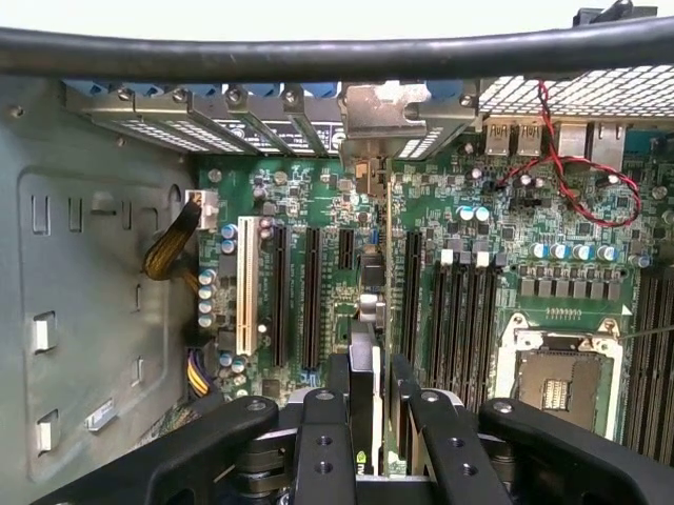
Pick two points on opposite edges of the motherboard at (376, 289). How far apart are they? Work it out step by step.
Actual span ≈ 27.0 cm
Endpoints: (200, 287), (639, 294)
Apparent span = √((639 - 200)² + (294 - 287)²) = 439 px
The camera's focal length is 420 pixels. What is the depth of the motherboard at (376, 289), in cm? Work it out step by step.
Distance from the camera = focal length · actual span / apparent span = 420 · 27.0 / 439 = 25.8 cm
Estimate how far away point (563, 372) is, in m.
0.256
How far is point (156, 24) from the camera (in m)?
0.103
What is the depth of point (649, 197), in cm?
24.6
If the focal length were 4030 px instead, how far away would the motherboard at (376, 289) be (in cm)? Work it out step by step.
Distance from the camera = focal length · actual span / apparent span = 4030 · 27.0 / 439 = 247.9 cm
